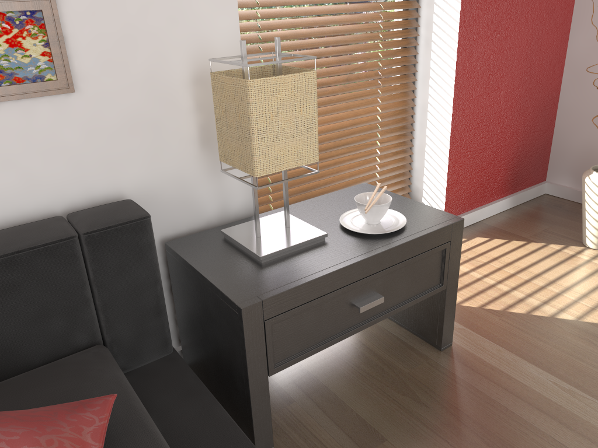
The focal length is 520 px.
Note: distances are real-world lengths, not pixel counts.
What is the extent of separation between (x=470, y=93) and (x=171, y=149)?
4.39 feet

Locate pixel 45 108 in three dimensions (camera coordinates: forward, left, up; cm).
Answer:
(113, 55, 25)

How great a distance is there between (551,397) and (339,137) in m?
1.14

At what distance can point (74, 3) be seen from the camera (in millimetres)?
1097

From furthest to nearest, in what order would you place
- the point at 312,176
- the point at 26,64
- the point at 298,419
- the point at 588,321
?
the point at 312,176
the point at 588,321
the point at 298,419
the point at 26,64

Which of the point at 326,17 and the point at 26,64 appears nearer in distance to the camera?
the point at 26,64

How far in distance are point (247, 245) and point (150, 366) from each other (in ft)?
1.23

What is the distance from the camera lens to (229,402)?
4.16 feet

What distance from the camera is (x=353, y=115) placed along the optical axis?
202cm

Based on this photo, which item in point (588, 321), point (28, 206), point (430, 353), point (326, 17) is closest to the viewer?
point (28, 206)

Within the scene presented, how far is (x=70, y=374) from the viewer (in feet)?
3.46

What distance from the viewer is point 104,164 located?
124 centimetres

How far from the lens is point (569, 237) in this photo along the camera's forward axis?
87.6 inches

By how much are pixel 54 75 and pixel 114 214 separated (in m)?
0.32

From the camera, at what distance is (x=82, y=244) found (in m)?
1.09

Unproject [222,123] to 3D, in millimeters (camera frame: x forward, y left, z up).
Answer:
(1204, 177, 234)

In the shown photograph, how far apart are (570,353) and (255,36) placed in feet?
4.51

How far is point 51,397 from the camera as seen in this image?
100cm

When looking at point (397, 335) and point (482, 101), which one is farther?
point (482, 101)

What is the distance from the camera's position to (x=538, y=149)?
255 centimetres

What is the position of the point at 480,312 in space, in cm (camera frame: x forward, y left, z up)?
(173, -61, -30)

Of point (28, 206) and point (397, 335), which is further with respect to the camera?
point (397, 335)

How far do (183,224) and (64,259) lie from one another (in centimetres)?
39
